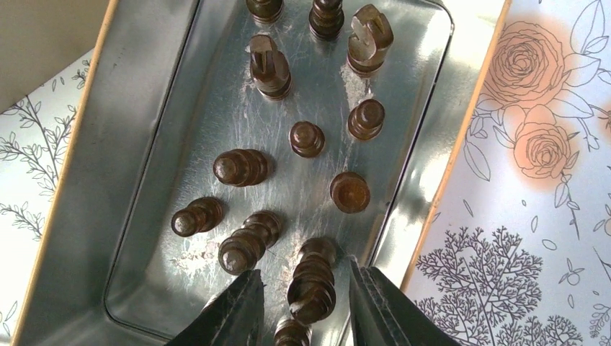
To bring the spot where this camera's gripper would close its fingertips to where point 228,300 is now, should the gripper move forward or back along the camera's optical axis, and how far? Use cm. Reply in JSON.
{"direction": "back", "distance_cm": 2.4}

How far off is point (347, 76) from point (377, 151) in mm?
37

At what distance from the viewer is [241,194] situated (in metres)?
0.14

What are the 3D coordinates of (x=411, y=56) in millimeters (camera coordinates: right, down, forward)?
(47, -54, 140)

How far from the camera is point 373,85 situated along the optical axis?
0.463 feet

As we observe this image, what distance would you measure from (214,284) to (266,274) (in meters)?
0.03

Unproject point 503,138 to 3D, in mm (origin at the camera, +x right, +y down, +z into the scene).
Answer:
(92, -18, 143)

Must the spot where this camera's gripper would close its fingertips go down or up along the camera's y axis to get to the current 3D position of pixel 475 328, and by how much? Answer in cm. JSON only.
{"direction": "down", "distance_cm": 3.9}

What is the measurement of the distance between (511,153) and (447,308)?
0.08 m

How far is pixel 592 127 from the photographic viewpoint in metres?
0.14

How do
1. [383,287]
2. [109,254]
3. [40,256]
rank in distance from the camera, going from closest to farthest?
[383,287]
[40,256]
[109,254]

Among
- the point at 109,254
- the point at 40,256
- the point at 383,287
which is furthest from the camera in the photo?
the point at 109,254

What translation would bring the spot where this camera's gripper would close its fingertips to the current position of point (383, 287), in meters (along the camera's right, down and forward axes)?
(0.017, -0.006, -0.019)

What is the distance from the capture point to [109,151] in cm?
11.5

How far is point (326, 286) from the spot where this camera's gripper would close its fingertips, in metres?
0.004

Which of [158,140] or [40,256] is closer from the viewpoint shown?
[40,256]

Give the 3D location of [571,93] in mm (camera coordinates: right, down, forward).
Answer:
(122, -38, 142)

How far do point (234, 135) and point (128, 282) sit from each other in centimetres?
8.6

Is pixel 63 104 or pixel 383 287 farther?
pixel 63 104

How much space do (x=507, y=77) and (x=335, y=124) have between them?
83 millimetres

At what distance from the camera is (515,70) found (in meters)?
0.14

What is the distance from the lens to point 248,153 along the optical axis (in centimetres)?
11.8

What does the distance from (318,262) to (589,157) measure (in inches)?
5.38

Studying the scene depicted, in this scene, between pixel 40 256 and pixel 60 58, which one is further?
pixel 60 58

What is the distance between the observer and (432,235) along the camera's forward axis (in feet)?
0.48

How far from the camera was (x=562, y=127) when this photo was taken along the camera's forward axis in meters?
0.14

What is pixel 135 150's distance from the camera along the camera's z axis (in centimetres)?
13.4
